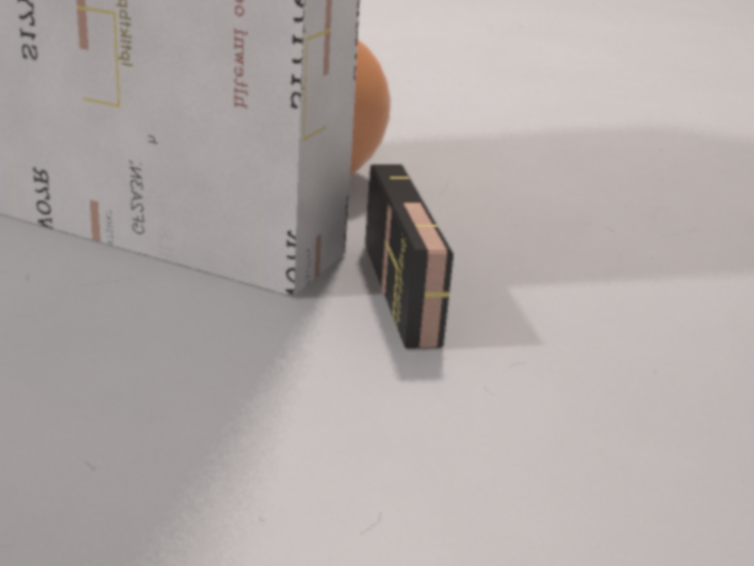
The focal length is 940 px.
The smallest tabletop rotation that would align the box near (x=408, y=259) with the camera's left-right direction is 80°.
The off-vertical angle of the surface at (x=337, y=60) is 0°.
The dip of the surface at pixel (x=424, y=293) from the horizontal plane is 90°.
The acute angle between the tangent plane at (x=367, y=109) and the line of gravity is 12°.
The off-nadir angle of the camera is 63°.
